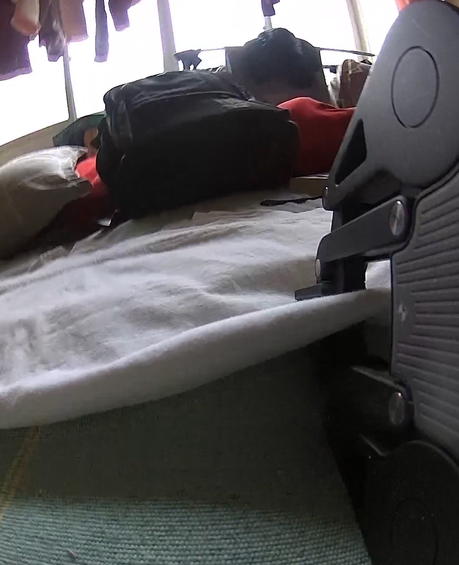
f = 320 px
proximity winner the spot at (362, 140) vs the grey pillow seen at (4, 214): the spot at (362, 140)
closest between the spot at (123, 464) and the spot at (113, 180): the spot at (123, 464)
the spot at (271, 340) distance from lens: 0.09 m
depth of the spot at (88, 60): 1.83 m
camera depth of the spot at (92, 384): 0.09 m
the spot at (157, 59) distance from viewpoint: 1.96 m
